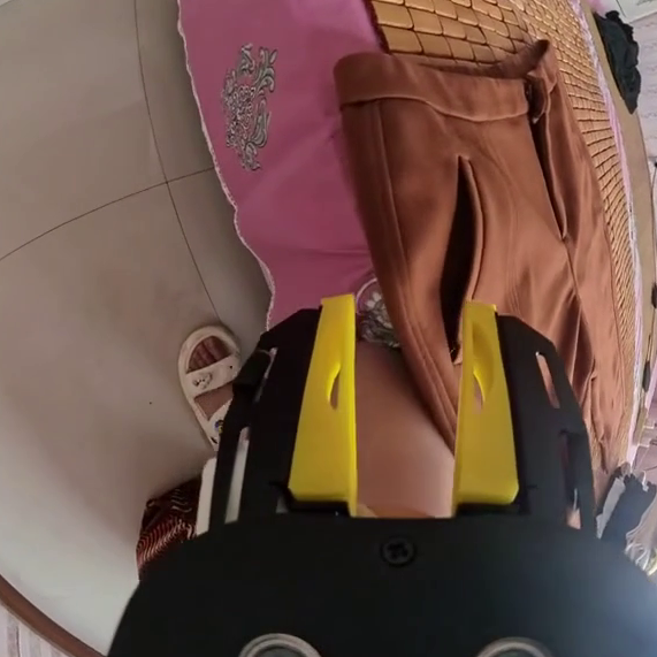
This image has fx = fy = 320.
Q1. Is the distance from the camera to the surface at (383,117) greater than the distance to the surface at (193,293)? (Y/N)
A1. N

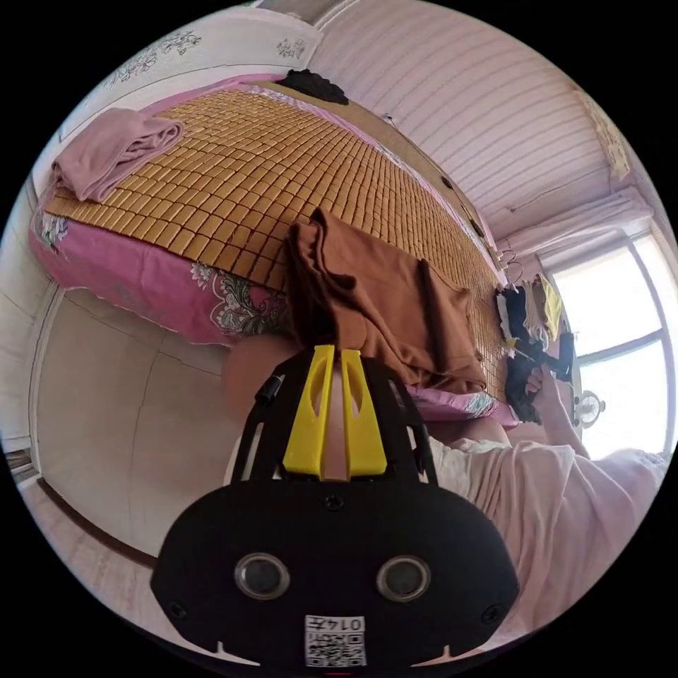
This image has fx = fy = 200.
Q2. Is the distance from the camera to the surface at (200,464) greater than the distance to the surface at (251,334)? (Y/N)
A2. Y

